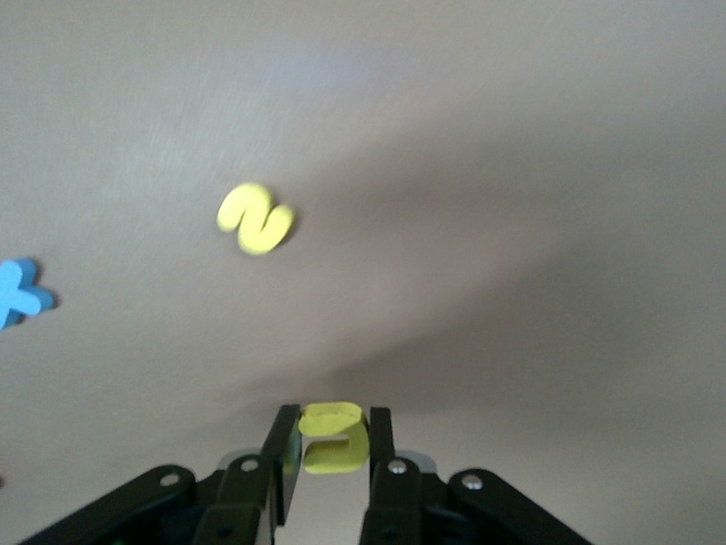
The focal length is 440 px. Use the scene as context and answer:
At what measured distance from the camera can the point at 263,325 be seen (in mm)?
177

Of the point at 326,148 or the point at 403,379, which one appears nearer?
the point at 326,148

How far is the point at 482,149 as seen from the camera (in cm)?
16.2

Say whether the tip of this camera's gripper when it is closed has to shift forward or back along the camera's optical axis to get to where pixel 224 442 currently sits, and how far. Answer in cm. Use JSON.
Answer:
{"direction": "forward", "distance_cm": 2.5}

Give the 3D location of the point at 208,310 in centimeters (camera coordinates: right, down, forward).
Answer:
(-6.3, 1.4, 17.5)

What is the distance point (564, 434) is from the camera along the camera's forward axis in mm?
190

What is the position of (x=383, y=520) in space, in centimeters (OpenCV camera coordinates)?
(0.4, 5.1, 9.0)

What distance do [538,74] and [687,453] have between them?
0.574 feet

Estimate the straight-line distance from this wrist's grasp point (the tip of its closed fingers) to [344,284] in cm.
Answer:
5.7

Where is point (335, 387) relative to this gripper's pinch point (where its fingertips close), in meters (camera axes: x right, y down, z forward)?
(-0.002, -0.012, 0.020)

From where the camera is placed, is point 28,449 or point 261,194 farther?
point 28,449

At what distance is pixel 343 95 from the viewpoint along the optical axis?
0.516 feet

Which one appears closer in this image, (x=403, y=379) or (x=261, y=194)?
(x=261, y=194)

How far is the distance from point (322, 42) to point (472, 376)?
141 mm

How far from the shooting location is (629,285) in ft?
0.573

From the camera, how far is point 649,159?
0.536 ft

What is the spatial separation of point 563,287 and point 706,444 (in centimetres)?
10.0

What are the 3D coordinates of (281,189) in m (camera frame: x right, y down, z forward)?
(-0.031, -0.032, 0.165)

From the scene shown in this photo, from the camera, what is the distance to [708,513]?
19.9 cm

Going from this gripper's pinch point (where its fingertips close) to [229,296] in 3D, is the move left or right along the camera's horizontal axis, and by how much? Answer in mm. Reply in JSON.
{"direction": "left", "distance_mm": 43}

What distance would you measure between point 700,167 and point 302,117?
151 mm

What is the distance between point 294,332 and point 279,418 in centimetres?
4.0

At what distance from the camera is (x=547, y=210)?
167mm

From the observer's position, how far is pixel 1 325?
16.8 cm

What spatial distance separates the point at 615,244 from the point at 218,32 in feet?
0.548
